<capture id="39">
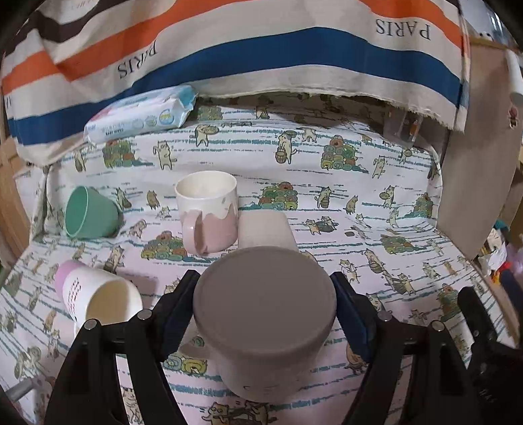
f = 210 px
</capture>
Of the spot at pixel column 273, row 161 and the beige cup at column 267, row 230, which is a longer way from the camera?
spot at pixel column 273, row 161
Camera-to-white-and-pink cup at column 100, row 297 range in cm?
13.5
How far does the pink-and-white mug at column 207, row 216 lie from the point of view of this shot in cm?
24.2
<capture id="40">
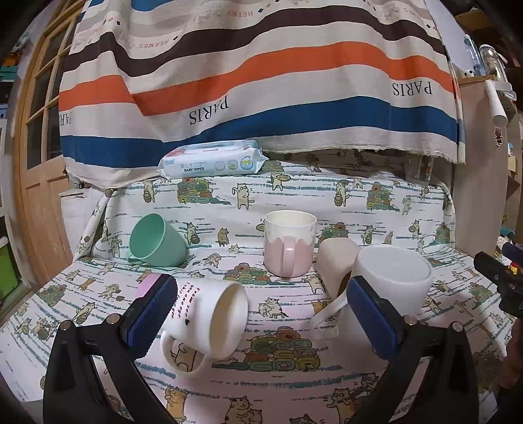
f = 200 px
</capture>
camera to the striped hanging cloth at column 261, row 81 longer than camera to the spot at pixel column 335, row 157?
no
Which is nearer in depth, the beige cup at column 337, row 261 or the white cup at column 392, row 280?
white cup
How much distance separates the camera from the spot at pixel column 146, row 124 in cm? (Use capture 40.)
35.8
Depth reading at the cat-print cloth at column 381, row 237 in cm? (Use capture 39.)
33.8
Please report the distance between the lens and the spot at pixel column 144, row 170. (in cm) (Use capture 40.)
38.6
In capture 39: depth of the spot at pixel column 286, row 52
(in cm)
25.2
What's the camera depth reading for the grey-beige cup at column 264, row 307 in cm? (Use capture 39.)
8.7
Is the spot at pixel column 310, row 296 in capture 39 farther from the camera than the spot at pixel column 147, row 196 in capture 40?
no
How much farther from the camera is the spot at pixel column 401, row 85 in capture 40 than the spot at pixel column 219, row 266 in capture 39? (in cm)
21.7
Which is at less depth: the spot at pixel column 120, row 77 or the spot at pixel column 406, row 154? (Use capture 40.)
spot at pixel column 120, row 77
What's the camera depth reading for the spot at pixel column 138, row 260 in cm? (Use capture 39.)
25.6
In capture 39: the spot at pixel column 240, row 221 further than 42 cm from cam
no
